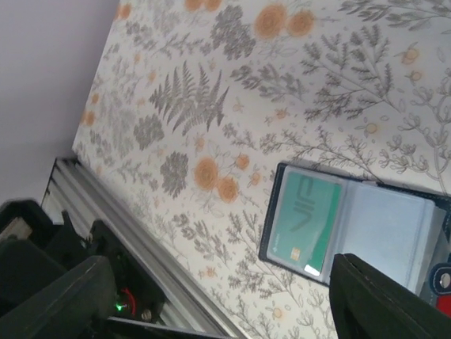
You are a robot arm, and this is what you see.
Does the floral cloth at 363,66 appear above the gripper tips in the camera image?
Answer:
Yes.
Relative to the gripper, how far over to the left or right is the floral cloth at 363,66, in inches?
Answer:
5 inches to the right.
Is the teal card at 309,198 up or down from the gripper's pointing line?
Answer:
Down.
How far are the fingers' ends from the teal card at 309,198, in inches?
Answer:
9 inches.
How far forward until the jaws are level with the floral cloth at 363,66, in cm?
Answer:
25 centimetres.
